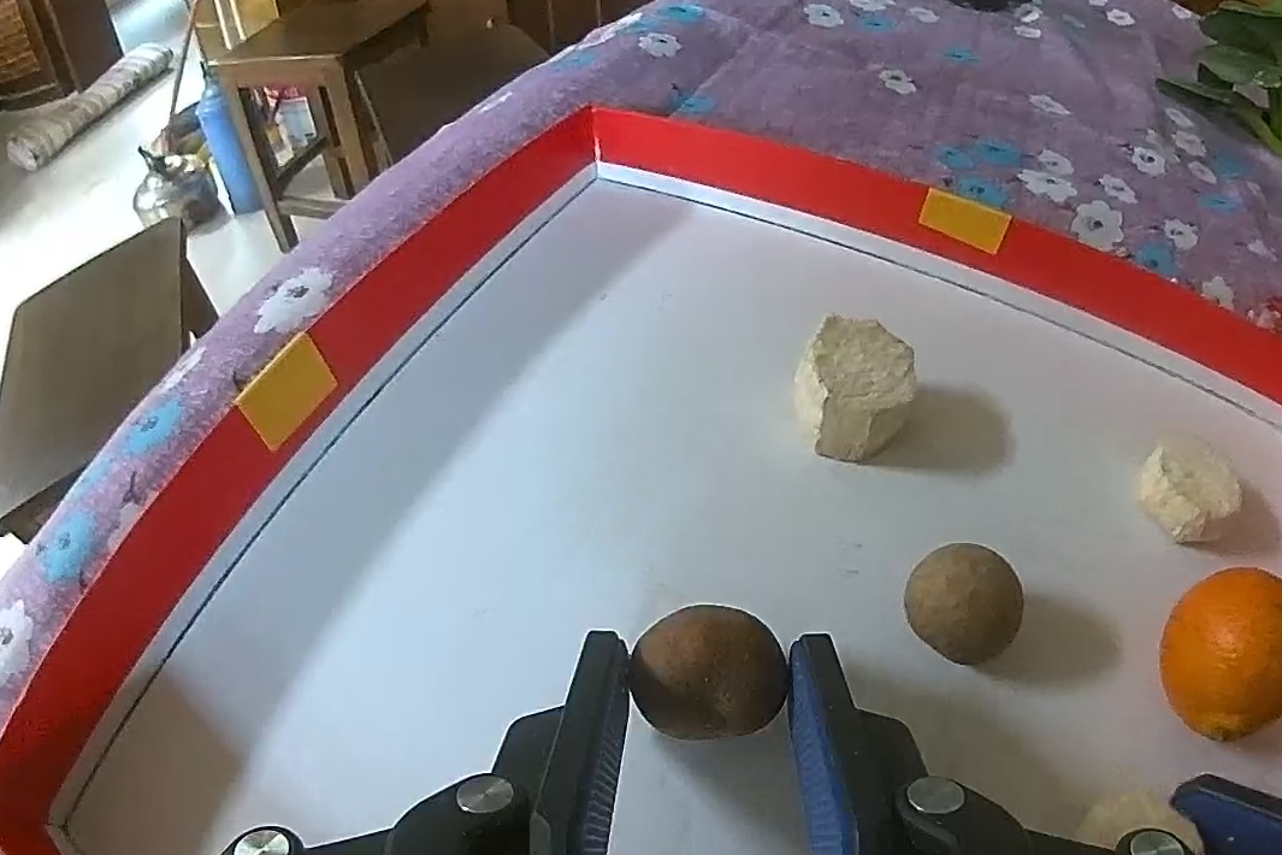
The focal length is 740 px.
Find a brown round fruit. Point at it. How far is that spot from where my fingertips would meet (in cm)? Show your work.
Where the fingertips would meet: at (704, 674), depth: about 13.1 cm
Brown round fruit: at (709, 687), depth: about 11.4 cm
Ahead = object depth - fingertip depth = 11.4 - 13.1 = -1.7 cm
Right of the fingertips: about 0.1 cm
Down from the fingertips: about -0.2 cm
Straight-line distance = sqrt(ahead^2 + right^2 + down^2) = sqrt((-1.7)^2 + 0.1^2 + (-0.2)^2) = 1.7 cm
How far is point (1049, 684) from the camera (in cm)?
13.8
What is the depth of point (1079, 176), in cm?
26.8
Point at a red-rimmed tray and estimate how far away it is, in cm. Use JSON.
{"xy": [751, 154], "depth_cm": 21.1}
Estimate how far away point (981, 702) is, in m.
0.136
